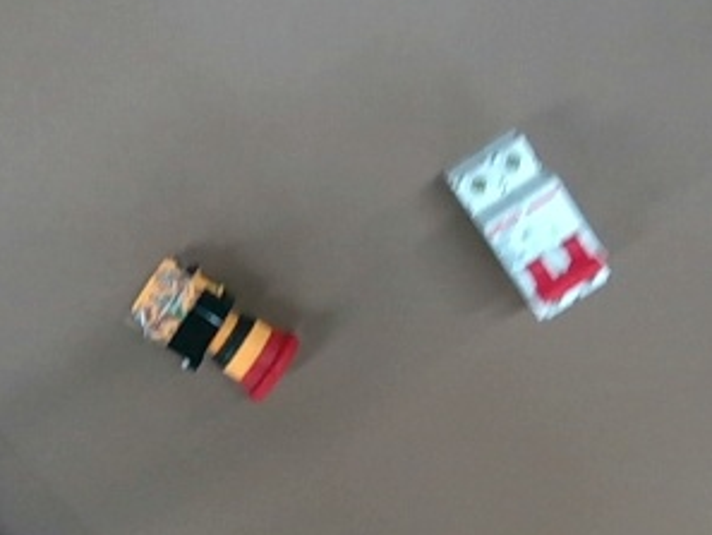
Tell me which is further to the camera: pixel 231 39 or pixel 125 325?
pixel 125 325

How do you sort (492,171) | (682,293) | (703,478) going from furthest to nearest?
1. (703,478)
2. (682,293)
3. (492,171)

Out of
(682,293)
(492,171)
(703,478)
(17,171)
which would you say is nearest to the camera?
(492,171)

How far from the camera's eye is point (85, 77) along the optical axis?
425 millimetres

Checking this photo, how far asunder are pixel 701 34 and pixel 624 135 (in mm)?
56

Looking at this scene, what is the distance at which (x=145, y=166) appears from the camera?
0.438 m

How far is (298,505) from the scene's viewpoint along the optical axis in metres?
0.491

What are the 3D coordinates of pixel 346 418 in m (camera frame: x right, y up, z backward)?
(-0.005, -0.078, -0.478)

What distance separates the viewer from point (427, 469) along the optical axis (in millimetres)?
488

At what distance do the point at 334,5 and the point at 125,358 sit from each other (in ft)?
0.656

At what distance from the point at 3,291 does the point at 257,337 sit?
0.427ft

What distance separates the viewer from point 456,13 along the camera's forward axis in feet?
1.392

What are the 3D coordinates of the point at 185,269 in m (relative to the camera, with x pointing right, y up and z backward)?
(-0.080, -0.001, -0.437)

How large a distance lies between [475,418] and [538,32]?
0.638 feet

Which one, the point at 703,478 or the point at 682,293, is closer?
the point at 682,293

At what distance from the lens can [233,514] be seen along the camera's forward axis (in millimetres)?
490

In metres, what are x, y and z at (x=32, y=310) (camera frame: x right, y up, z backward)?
(-0.160, -0.021, -0.454)

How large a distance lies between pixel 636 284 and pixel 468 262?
0.085 m

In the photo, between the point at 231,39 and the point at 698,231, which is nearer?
the point at 231,39

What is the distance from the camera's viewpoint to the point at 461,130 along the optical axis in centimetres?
44.0

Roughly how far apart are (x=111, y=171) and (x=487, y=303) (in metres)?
0.194

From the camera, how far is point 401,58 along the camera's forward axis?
0.429 m

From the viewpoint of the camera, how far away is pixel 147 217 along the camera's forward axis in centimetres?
44.4
